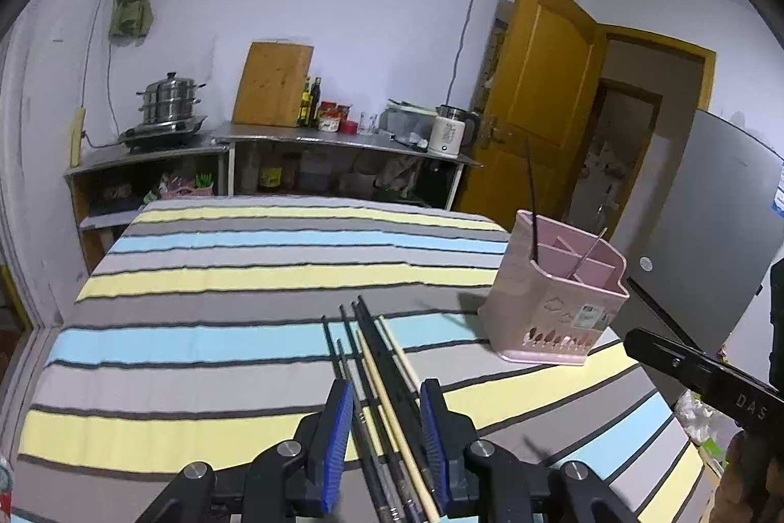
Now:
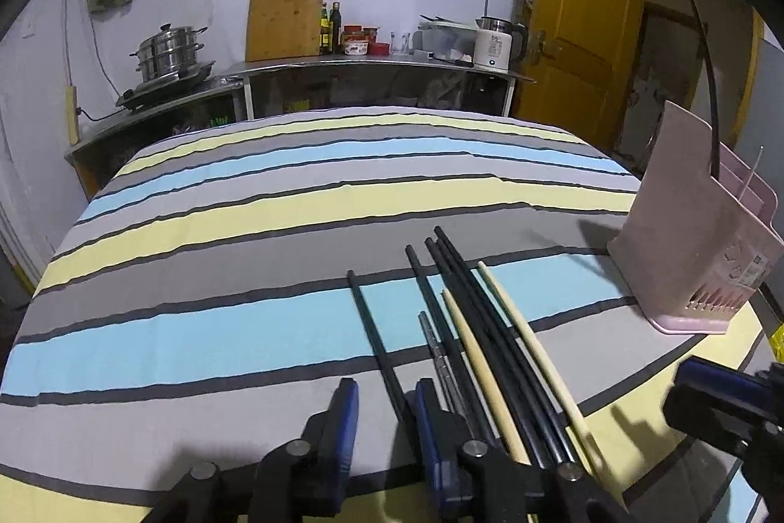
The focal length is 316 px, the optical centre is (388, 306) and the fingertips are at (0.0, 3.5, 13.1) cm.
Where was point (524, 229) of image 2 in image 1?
[414, 298]
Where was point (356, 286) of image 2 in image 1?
[314, 323]
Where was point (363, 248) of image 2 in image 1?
[317, 304]
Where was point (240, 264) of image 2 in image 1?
[245, 305]
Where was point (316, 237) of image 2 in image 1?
[290, 296]
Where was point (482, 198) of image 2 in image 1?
[392, 278]
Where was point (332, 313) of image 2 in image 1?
[299, 336]
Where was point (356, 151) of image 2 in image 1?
[317, 239]
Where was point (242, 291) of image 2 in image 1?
[248, 320]
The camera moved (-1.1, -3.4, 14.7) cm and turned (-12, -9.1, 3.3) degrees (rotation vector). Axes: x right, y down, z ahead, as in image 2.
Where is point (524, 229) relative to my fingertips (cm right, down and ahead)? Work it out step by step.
Same point in image 1: (414, 298)
Lens distortion: too large to triangulate
Estimated depth ~ 21.0 cm
Right of the camera ~ 9.9 cm
Down from the camera ~ -5.6 cm
Offset = (right, down, depth) - fingertips = (9.9, -5.6, 21.0) - (0.0, 3.5, 13.1) = (9.9, -9.1, 7.9) cm
Between the fingers? no
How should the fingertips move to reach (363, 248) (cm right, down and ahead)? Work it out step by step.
Same point in image 1: (317, 304)
Lens distortion: small
Without the rotation = (317, 304) rotated by (12, 9.1, -3.3) degrees = (366, 240)
Parallax in y = 240 - 248 = -8 px, too small to triangulate
Estimated depth ~ 18.5 cm
Right of the camera = (x - centre x) * depth / focal length = (363 - 388) * 18.5 / 316 = -1.5 cm
Down from the camera = (y - centre y) * depth / focal length = (248 - 306) * 18.5 / 316 = -3.4 cm
Offset = (right, down, depth) - fingertips = (-1.5, -3.4, 18.5) - (0.0, 3.5, 13.1) = (-1.5, -6.9, 5.4) cm
Between the fingers? no
